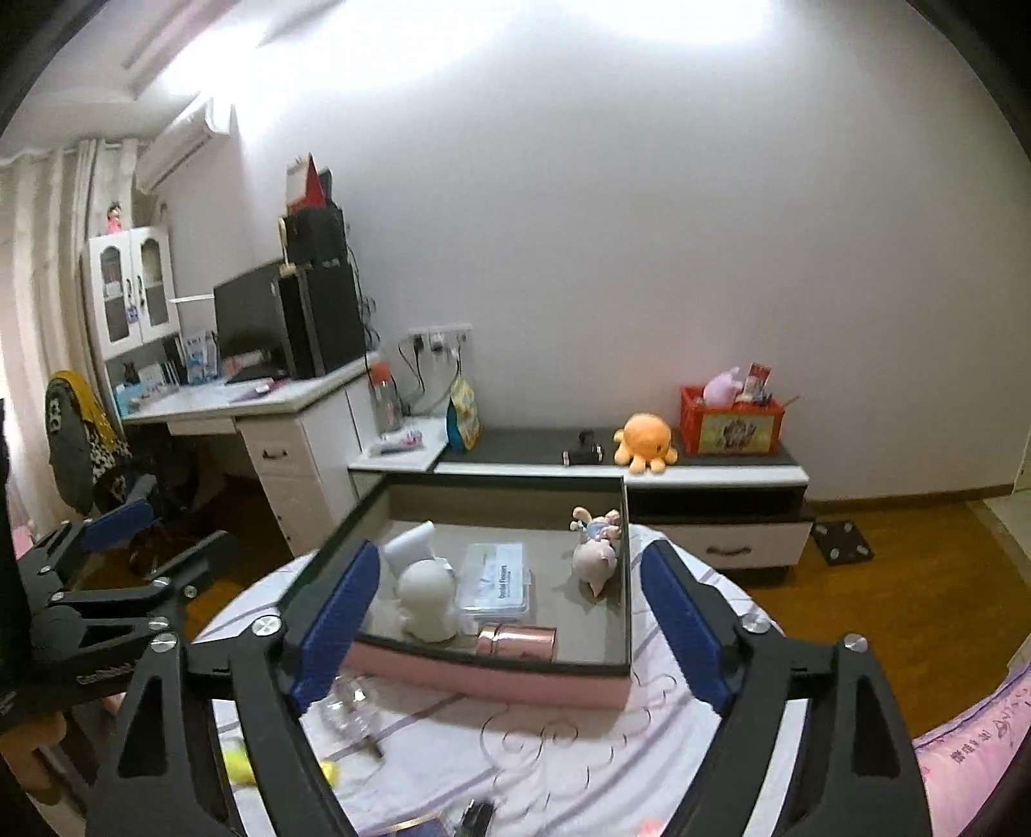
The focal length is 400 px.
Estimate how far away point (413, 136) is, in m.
1.074
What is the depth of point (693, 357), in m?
1.208
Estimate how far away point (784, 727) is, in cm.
16.6
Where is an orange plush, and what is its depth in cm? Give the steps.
Location: (645, 437)
Endpoints: (644, 413), (645, 466)
Apparent size = sqrt((645 - 644)^2 + (466 - 413)^2) = 53 px
Physical size ≈ 15.3 cm
Distance = focal length * physical size / apparent size = 400 * 15.3 / 53 = 115.5 cm
